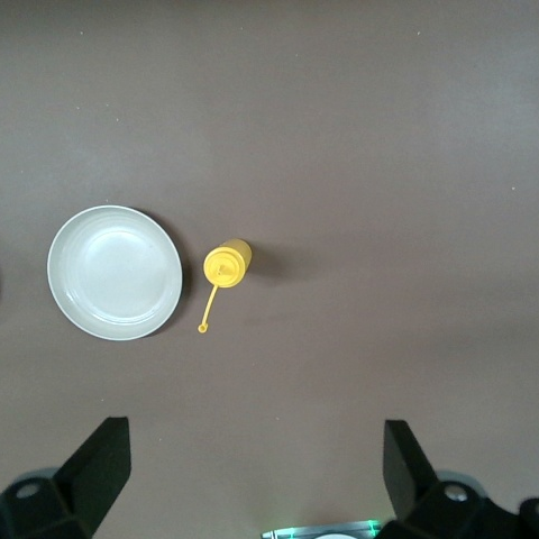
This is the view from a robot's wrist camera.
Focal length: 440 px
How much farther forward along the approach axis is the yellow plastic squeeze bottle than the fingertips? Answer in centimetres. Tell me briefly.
Approximately 33.2 cm.
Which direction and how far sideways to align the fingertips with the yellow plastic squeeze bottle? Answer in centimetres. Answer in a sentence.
My estimate is 5.5 cm to the left.
